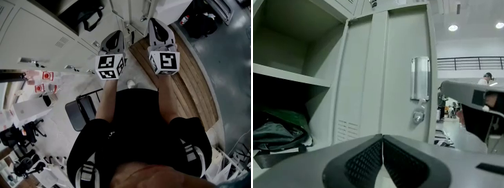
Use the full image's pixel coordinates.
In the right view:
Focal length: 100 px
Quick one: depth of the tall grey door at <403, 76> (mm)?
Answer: Its depth is about 221 millimeters.
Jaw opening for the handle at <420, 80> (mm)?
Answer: Roughly 35 millimeters.
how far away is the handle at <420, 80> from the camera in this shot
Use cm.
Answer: 20.2 centimeters or so.
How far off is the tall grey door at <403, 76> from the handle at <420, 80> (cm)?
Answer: That's roughly 3.8 centimeters.
